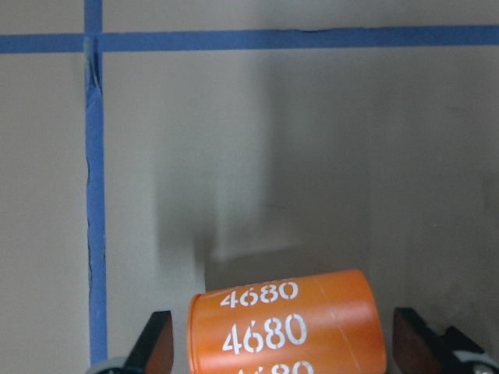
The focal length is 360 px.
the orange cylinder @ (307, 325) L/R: Right
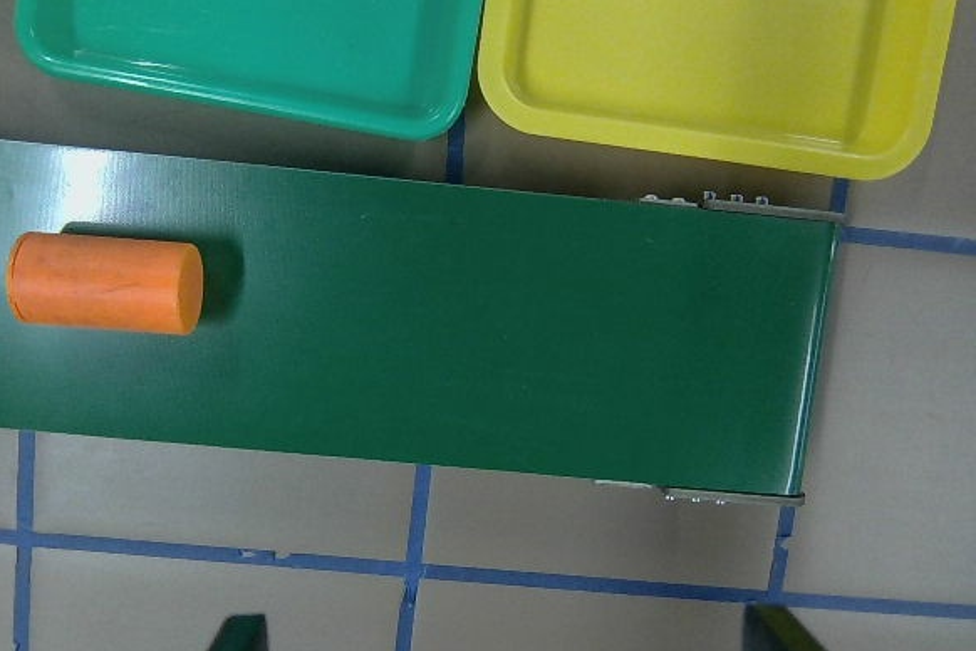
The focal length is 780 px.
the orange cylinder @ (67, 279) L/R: Left
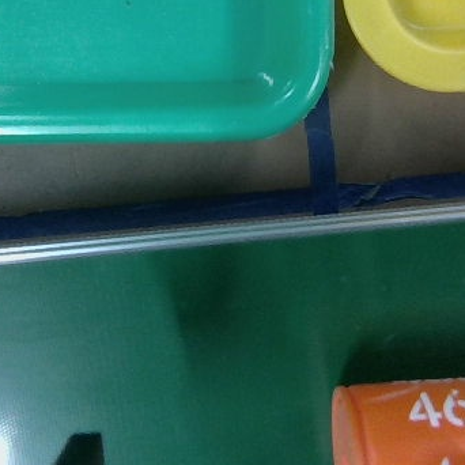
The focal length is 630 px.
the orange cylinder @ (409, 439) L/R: Right
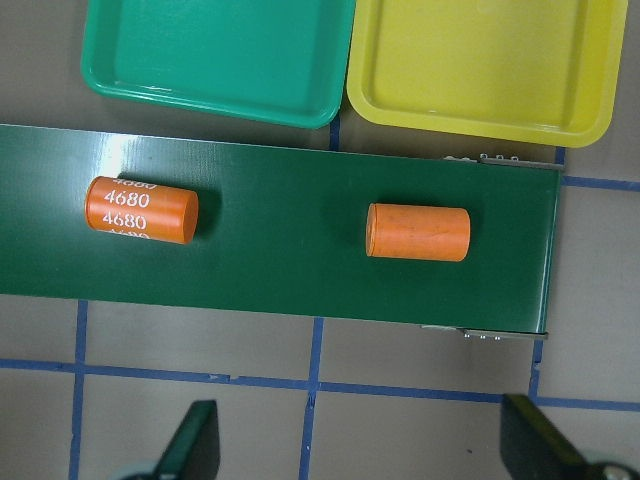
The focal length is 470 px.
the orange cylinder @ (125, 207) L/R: Left
